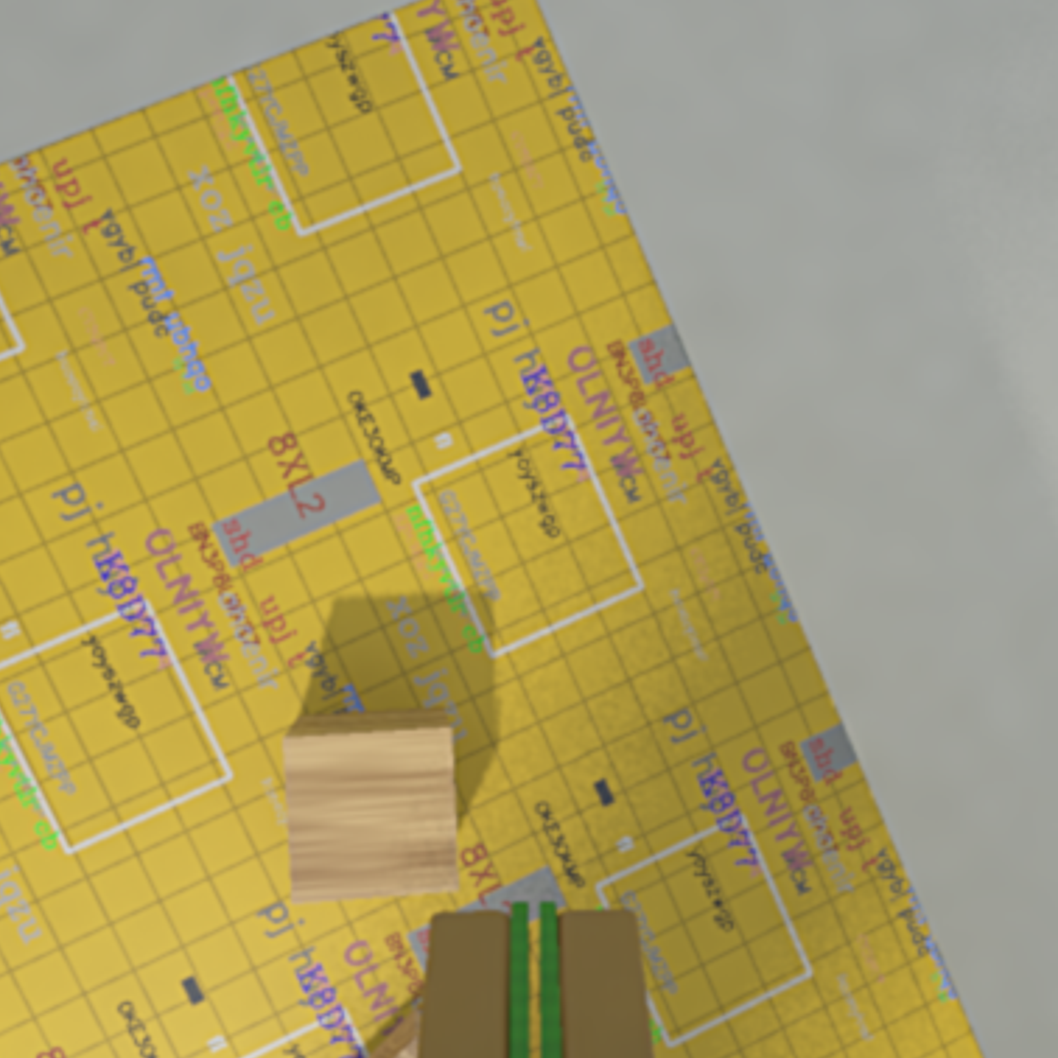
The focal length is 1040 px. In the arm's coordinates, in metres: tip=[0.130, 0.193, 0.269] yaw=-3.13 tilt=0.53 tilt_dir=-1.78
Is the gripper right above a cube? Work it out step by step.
Cube: pixel (370, 804)
Going straight down, the gripper lands at: (441, 690)
Offset right in the image ~ -0.024 m
Offset up in the image ~ -0.030 m
Image right, in the arm's axes = (cos(yaw), sin(yaw)) = (cos(-3.13), sin(-3.13)) = (-1.000, -0.012)
Image up, in the arm's axes = (-sin(yaw), cos(yaw)) = (0.012, -1.000)
Move = offset right * image right + offset up * image up = -0.024 * (-1.000, -0.012) + (-0.030) * (0.012, -1.000) = (0.024, 0.030) m
New position = tip + move = (0.130, 0.193) + (0.024, 0.030) = (0.154, 0.223) m
Length of the move = sqrt(0.024**2 + 0.030**2) = 0.038 m
Lined up (within 0.02 m)? 0.038 >= 0.02, so no
